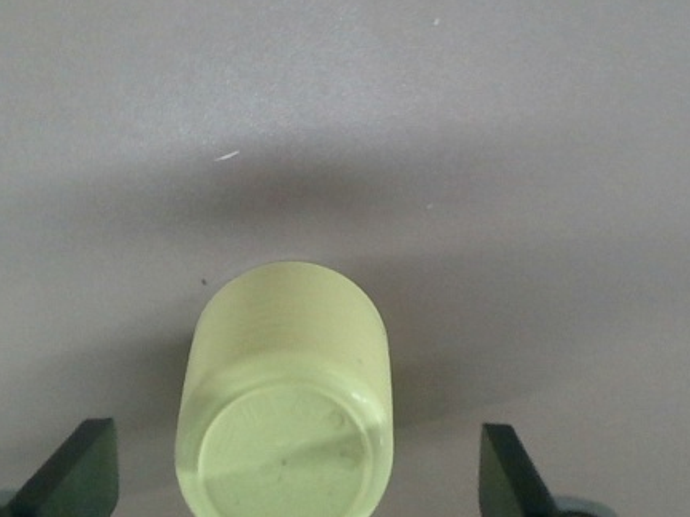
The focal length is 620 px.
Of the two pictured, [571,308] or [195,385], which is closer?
[195,385]

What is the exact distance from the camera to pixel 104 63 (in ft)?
0.727

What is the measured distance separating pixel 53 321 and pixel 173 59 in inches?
4.28

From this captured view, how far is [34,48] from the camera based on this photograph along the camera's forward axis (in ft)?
0.719

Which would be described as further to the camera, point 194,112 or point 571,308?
point 571,308

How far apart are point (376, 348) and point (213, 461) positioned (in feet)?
0.198

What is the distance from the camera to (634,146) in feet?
0.788

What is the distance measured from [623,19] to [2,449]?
0.292m

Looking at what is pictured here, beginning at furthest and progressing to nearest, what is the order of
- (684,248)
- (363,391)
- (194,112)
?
(684,248) > (194,112) > (363,391)

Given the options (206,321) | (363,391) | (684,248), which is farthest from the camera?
(684,248)

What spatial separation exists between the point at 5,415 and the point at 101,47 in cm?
14.5

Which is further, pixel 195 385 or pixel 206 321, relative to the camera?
pixel 206 321

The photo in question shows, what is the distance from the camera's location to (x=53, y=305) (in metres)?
0.235

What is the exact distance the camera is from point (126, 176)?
22.9 cm

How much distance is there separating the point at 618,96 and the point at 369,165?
0.333 ft

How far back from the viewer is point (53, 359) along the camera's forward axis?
0.781ft

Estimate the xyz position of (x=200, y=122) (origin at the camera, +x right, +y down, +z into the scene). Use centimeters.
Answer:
(-5.4, -5.1, 22.7)

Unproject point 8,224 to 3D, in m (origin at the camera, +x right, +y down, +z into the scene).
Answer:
(-0.125, -0.013, 0.229)

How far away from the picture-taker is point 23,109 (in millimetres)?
222

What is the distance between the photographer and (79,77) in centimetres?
22.2

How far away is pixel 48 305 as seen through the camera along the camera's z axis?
235 millimetres

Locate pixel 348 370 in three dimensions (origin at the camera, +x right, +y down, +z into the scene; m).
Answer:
(0.001, 0.028, 0.160)

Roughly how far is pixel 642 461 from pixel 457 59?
0.182 m
